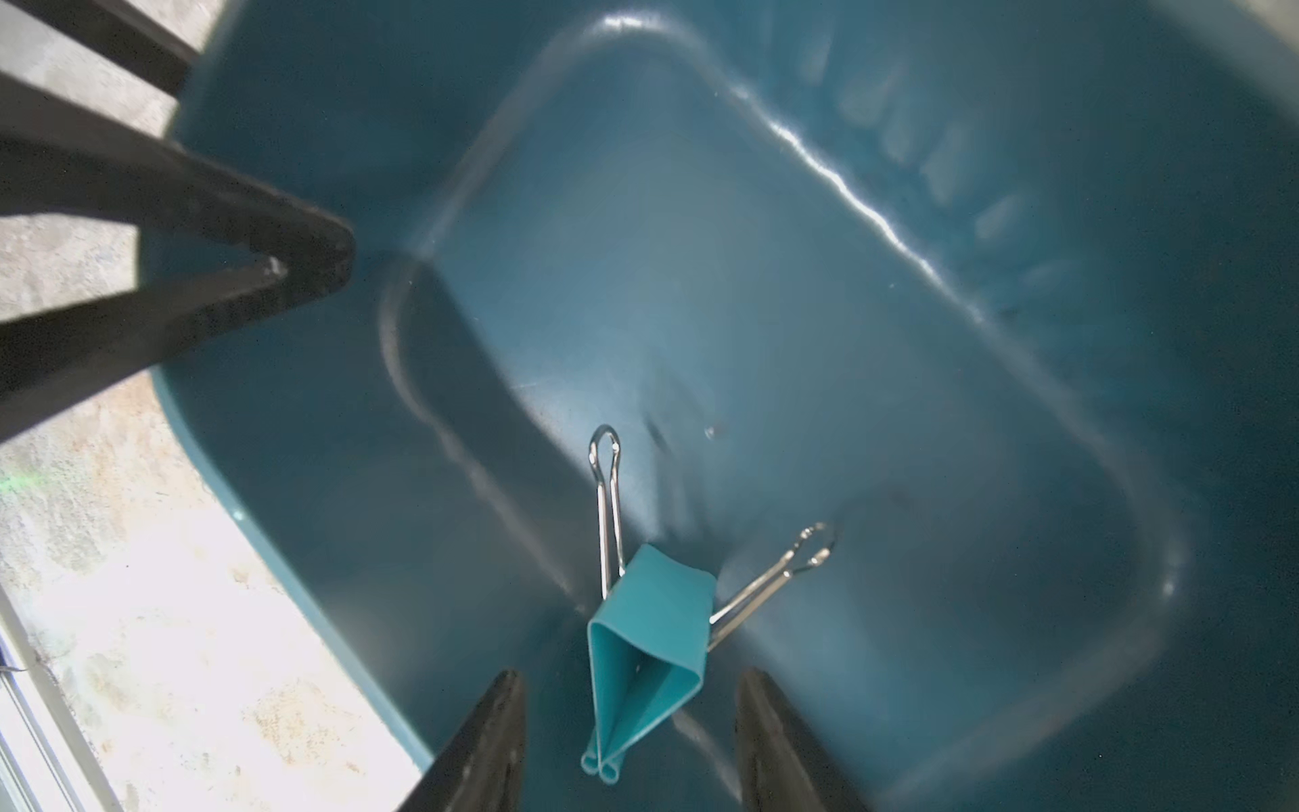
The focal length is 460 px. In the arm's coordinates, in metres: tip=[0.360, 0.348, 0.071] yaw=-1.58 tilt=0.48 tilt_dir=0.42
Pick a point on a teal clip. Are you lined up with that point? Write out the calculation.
Teal clip: pixel (651, 599)
Going straight down, the gripper lands at: (666, 600)
Gap right in the picture ≈ 0.000 m
Gap up in the picture ≈ 0.009 m
Picture right, in the arm's axes = (cos(yaw), sin(yaw)) = (cos(-1.58), sin(-1.58)) = (-0.009, -1.000)
Picture up, in the arm's axes = (-sin(yaw), cos(yaw)) = (1.000, -0.009)
Move = gap right × picture right + gap up × picture up = 0.000 × (-0.009, -1.000) + 0.009 × (1.000, -0.009) = (0.009, 0.000) m
New position = tip + move = (0.360, 0.348) + (0.009, 0.000) = (0.369, 0.348) m
Length of the move = √(0.009² + 0.000²) = 0.009 m
Lined up (within 0.02 m)? 0.009 < 0.02, so yes
